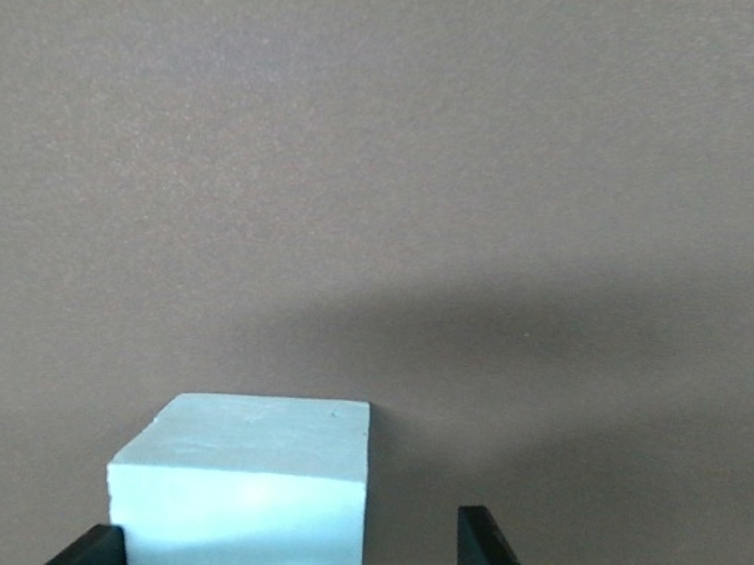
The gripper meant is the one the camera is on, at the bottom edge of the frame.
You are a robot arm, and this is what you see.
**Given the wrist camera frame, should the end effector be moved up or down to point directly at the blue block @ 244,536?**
Up

